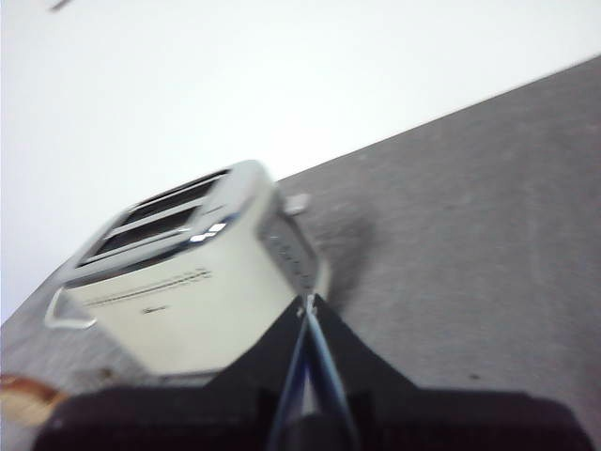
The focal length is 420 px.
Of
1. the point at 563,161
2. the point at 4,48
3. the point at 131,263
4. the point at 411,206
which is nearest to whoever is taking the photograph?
the point at 131,263

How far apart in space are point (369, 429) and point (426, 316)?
1.227ft

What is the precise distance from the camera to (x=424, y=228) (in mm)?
523

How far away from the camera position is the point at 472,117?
2.286ft

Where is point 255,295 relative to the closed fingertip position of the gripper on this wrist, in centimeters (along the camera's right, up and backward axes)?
(-5.0, -3.7, -27.2)

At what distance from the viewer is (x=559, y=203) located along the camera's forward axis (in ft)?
1.474

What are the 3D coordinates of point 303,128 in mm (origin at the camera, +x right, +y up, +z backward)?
(-8, 183, -808)

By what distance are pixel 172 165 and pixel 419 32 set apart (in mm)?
549

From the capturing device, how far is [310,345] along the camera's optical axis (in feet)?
0.364

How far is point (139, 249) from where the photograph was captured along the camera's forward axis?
0.396 meters

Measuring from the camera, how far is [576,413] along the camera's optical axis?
0.938ft

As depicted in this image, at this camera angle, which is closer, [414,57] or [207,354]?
[207,354]

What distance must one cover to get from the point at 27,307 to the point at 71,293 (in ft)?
2.211

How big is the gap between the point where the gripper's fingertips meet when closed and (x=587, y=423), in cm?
26.1

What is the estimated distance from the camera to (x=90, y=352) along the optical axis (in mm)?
679

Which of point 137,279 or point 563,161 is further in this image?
point 563,161

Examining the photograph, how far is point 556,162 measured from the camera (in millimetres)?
506

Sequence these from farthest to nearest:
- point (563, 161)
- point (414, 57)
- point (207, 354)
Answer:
point (414, 57), point (563, 161), point (207, 354)

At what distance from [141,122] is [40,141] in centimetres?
24.9

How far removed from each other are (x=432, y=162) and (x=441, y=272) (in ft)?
0.807

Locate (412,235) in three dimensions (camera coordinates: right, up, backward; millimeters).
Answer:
(130, -14, -524)

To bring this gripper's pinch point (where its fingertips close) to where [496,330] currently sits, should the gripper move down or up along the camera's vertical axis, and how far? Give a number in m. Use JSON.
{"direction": "down", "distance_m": 0.062}

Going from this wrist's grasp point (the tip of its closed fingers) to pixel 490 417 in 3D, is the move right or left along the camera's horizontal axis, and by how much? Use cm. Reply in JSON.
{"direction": "right", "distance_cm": 2.2}

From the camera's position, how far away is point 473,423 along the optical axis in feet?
0.174

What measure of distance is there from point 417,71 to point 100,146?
65.6 centimetres

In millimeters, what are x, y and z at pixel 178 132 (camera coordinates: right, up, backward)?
(-260, 184, -854)
